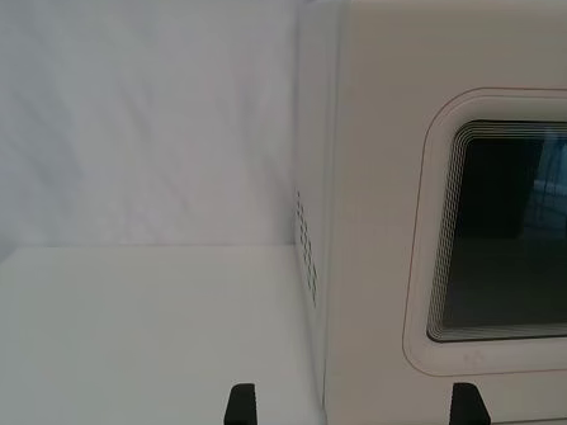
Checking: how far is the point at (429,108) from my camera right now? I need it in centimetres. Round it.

22

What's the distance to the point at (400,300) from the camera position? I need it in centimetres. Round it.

26

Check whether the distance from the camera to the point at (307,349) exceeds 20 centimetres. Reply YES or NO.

YES

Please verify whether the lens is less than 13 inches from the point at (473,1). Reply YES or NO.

YES

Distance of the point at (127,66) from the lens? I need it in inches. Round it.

20

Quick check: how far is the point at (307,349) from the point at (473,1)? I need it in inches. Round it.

12

